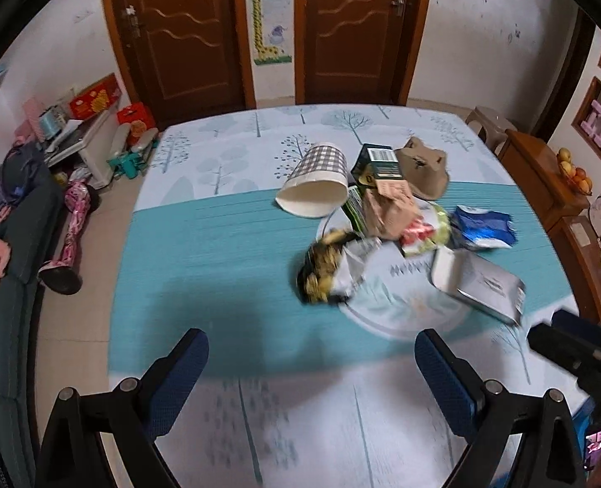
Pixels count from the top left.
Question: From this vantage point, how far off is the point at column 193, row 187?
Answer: Roughly 33.3 cm

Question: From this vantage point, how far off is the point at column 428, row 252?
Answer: Roughly 27.0 cm

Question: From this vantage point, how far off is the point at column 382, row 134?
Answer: Roughly 40.3 cm

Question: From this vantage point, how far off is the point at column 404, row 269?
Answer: Roughly 25.8 cm

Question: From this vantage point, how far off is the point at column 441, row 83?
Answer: Roughly 161.0 cm

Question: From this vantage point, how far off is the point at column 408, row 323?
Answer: Roughly 22.5 cm

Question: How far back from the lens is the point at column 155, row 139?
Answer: Roughly 149.3 cm

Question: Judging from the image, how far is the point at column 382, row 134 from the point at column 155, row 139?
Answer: Roughly 168.2 cm

